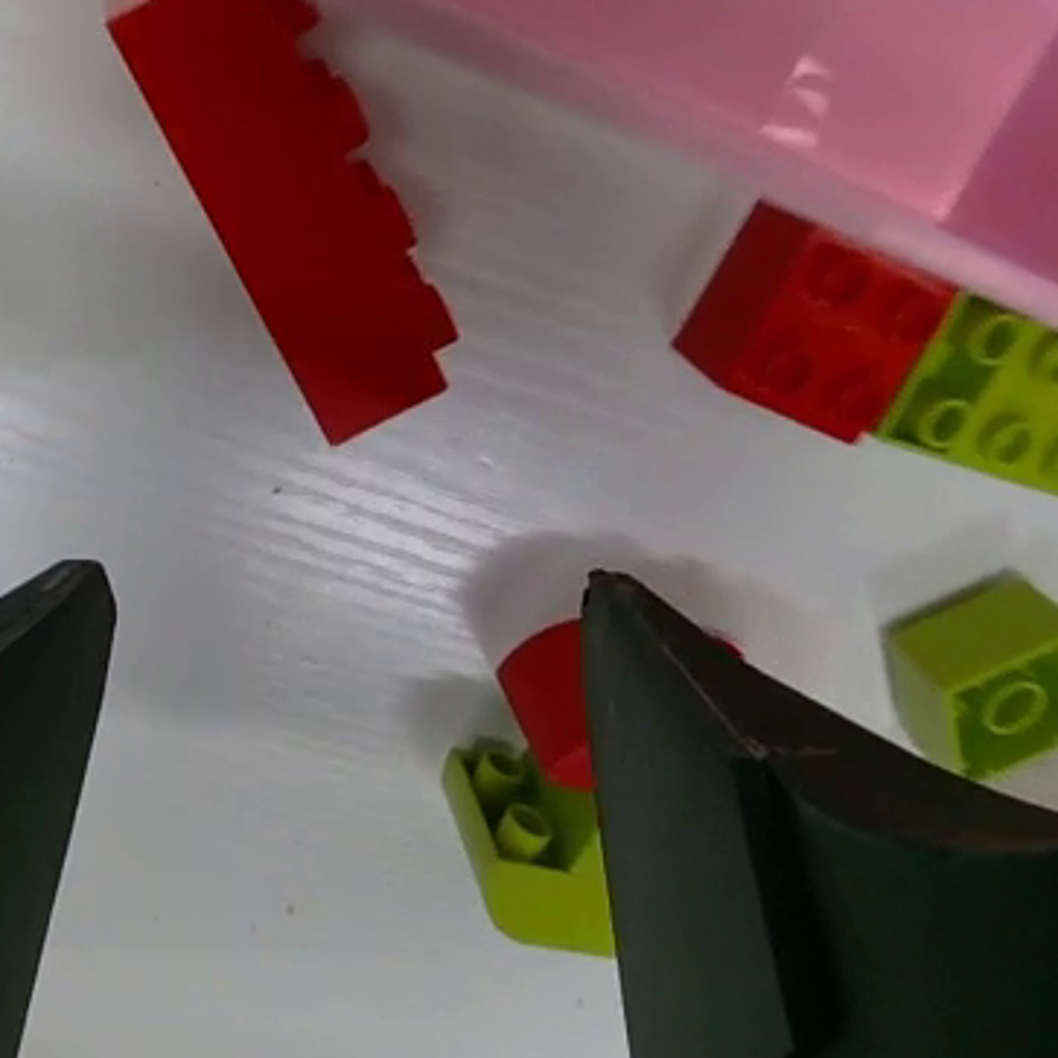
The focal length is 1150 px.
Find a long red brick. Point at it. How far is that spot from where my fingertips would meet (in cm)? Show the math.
Where the fingertips would meet: at (329, 593), depth: about 14.9 cm
Long red brick: at (290, 193), depth: about 14.6 cm
Forward = object depth - fingertip depth = 14.6 - 14.9 = -0.3 cm
Right of the fingertips: about -0.5 cm
Down from the fingertips: about -5.1 cm
Straight-line distance = sqrt(forward^2 + right^2 + down^2) = sqrt((-0.3)^2 + (-0.5)^2 + (-5.1)^2) = 5.1 cm
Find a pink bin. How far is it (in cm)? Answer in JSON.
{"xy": [698, 4], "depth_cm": 17.3}
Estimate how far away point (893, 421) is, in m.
0.197
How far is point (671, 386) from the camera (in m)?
0.207
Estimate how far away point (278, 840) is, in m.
0.237
